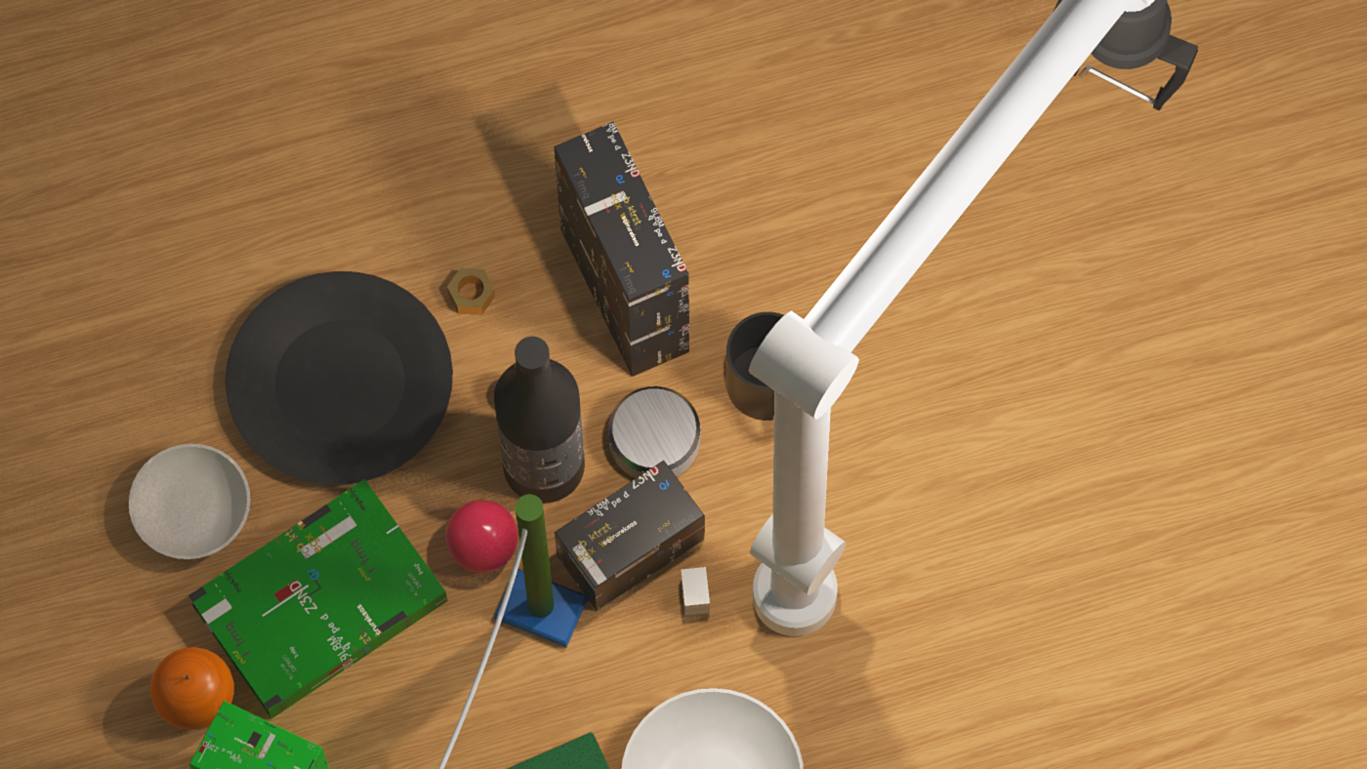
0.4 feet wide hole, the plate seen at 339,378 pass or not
no
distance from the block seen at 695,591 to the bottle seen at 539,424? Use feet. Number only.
0.8
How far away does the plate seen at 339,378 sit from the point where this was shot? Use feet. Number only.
13.3
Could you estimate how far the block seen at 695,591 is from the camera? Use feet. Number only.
13.0
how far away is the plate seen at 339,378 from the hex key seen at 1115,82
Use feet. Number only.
2.6
